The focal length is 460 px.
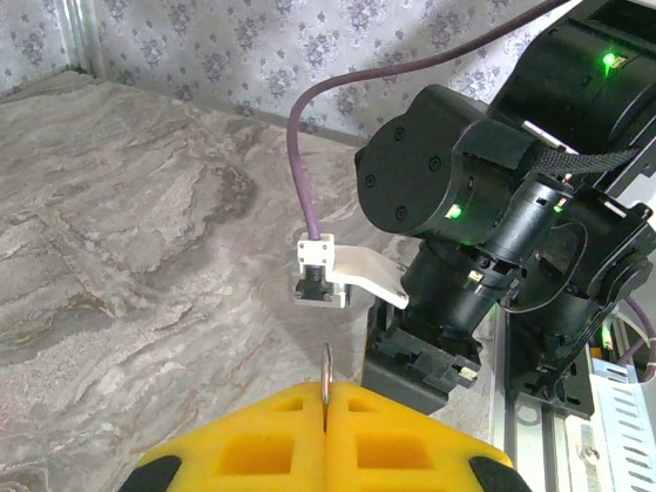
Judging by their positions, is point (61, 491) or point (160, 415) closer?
point (61, 491)

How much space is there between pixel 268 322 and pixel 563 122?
0.280 m

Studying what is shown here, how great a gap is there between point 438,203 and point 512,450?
0.250 metres

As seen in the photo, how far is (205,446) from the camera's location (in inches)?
2.64

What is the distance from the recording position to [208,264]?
45.4 centimetres

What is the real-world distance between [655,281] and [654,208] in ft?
0.841

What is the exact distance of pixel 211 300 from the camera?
0.421 m

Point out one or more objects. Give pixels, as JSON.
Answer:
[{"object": "keyring", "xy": [325, 369]}]

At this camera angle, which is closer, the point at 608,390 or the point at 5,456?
the point at 5,456

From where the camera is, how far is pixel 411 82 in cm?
67.4

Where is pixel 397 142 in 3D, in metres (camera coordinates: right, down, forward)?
(0.033, -0.049, 0.218)

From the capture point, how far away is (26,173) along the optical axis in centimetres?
52.3

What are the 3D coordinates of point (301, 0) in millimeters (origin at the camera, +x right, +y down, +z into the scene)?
(-39, -352, 651)

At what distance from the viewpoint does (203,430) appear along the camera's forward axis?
7.2 cm

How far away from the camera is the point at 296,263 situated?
1.550 feet

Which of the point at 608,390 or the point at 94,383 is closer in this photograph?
the point at 94,383

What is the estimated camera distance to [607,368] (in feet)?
1.404

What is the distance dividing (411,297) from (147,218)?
1.090 ft
